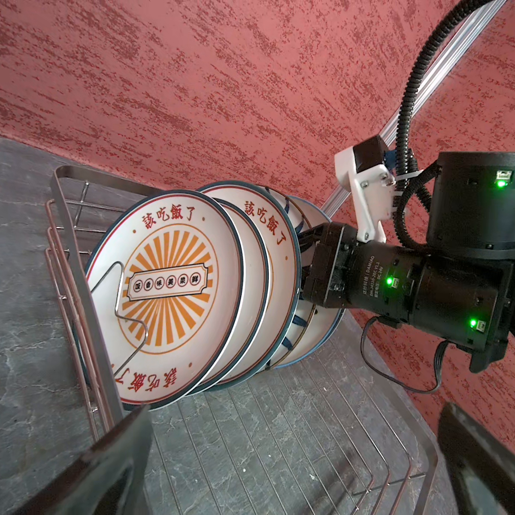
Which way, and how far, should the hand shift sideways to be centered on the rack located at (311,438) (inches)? Right 1.0 inches
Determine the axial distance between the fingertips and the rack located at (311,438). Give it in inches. Approximately 7.0 inches
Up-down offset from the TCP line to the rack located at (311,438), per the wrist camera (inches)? Down 11.2 inches
